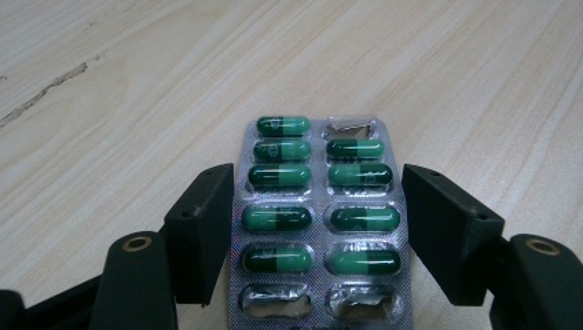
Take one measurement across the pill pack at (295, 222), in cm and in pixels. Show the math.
True size ≈ 5.1 cm
Edges: (233, 222), (406, 222)
Size in pixels = 406 − 233 = 173 px
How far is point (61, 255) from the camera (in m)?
0.110
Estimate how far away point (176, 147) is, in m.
0.126
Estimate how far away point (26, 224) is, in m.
0.115
